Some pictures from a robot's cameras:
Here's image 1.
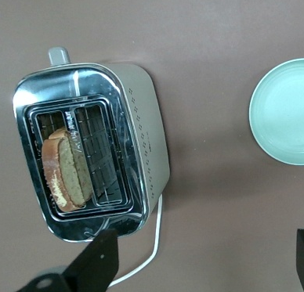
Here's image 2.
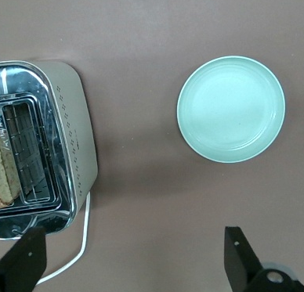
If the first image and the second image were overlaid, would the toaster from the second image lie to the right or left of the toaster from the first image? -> Left.
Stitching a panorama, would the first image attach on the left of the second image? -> Yes.
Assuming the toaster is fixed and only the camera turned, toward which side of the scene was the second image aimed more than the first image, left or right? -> Right.
